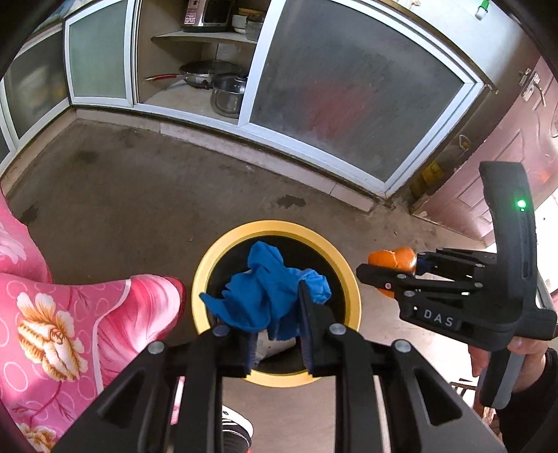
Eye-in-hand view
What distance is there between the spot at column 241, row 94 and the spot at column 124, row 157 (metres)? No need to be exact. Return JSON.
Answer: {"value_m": 0.54}
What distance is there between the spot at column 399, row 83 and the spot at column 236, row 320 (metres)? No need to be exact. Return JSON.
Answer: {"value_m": 0.66}
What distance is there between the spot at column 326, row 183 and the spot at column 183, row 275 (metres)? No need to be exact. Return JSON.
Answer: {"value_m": 0.60}
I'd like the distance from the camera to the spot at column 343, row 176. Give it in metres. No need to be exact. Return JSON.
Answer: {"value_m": 0.70}
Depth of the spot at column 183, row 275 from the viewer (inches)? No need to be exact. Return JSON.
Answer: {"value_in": 21}
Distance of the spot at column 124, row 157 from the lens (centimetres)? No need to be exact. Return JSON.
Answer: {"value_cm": 67}
